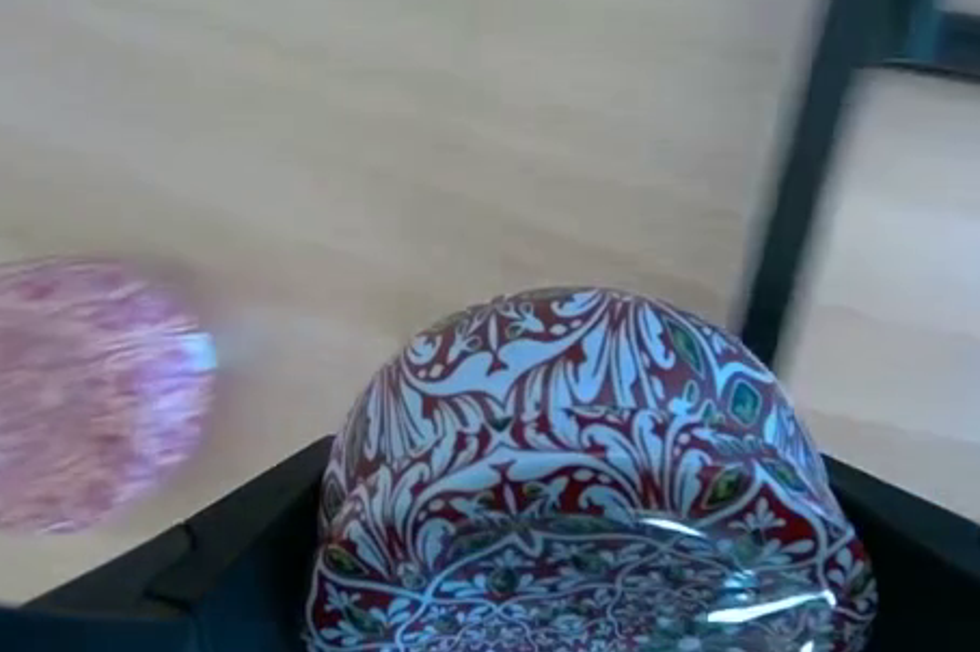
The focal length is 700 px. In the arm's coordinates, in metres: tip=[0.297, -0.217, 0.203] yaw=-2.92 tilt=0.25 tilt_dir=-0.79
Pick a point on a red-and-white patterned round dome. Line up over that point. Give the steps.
Red-and-white patterned round dome: pixel (577, 506)
Where the gripper would land: (565, 468)
Offset right in the image ~ 0.002 m
Offset up in the image ~ 0.010 m (measured parallel to the ground, though from here the point appears below the landing spot)
Image right, in the arm's axes = (cos(yaw), sin(yaw)) = (cos(-2.92), sin(-2.92)) = (-0.976, -0.220)
Image up, in the arm's axes = (-sin(yaw), cos(yaw)) = (0.220, -0.976)
Move = offset right * image right + offset up * image up = 0.002 * (-0.976, -0.220) + 0.010 * (0.220, -0.976) = (0.000, -0.010) m
New position = tip + move = (0.297, -0.217) + (0.000, -0.010) = (0.297, -0.227) m
Distance to move = sqrt(0.000**2 + (-0.010)**2) = 0.010 m
Lined up before the move (within 0.02 m)? 0.010 < 0.02, so yes
